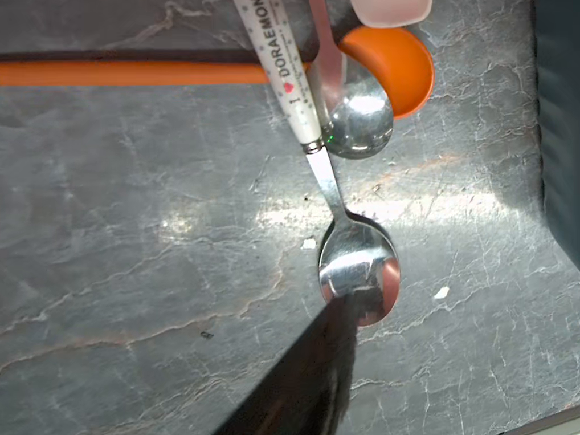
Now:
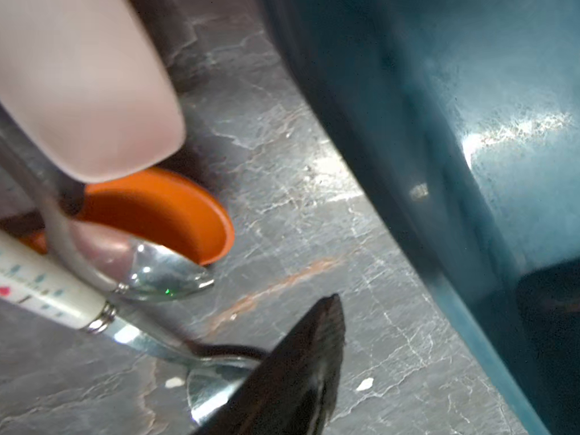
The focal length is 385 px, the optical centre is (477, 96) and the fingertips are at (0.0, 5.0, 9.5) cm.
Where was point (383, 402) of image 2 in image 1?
[448, 318]
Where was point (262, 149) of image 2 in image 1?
[443, 49]
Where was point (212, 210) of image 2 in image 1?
[430, 70]
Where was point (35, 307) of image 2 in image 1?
[297, 109]
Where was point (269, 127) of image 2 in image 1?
[452, 34]
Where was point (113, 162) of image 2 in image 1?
[383, 15]
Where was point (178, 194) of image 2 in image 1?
[408, 53]
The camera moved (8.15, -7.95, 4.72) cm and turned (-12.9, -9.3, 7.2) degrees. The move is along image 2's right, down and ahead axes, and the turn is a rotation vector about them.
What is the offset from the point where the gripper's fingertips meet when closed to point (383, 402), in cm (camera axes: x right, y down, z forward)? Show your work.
In image 1: (448, 318)
Lens distortion: small
Without the rotation = (448, 318) rotated by (12.9, 9.3, -7.2) degrees = (531, 213)
Disparity in y = 213 - 402 = -189 px
Pixels from centre = 213 - 96 = 117 px
Depth = (focal length · move down - pixels from centre · move ahead) / disparity = (385 · (-7.95) - 117 · 4.72) / (-189) = (-3060.75 - 552.24) / (-189) = -3612.99 / (-189) = 19.1 cm
Right of the camera ≈ -4.7 cm
Down from the camera ≈ 14.3 cm
From the fingertips = (right, down, depth) - fingertips = (-4.7, 14.3, 19.1) - (0.0, 5.0, 9.5) = (-4.7, 9.3, 9.6) cm
Would closing now pinch that exact spot? no
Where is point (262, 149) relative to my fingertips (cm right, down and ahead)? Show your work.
In image 1: (443, 49)
Lens distortion: small
Without the rotation = (443, 49) rotated by (12.9, 9.3, -7.2) degrees = (494, -42)
Disparity in x = 494 - 262 = 232 px
Pixels from centre = 494 - 477 = 17 px
Depth = (focal length · move right - pixels from centre · move ahead) / disparity = (385 · 8.15 - 17 · 4.72) / 232 = (3137.75 - 80.24) / 232 = 3057.51 / 232 = 13.2 cm
Right of the camera = (x - centre x) · depth / focal length = (262 - 477) · 13.2 / 385 = -7.4 cm
Down from the camera = (y - centre y) · depth / focal length = (149 - 96) · 13.2 / 385 = 1.8 cm
From the fingertips = (right, down, depth) - fingertips = (-7.4, 1.8, 13.2) - (0.0, 5.0, 9.5) = (-7.4, -3.2, 3.7) cm
Would closing now pinch that exact spot? no
